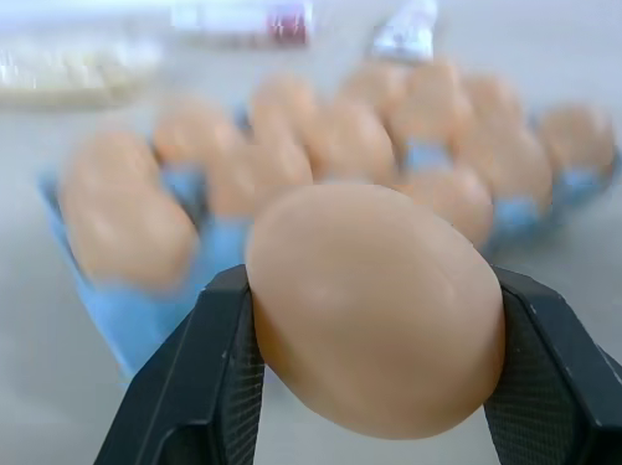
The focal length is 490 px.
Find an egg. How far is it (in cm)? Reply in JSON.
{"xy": [379, 324], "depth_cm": 7.5}
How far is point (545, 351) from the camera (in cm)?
6.7
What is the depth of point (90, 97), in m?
0.353
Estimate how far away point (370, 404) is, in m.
0.076
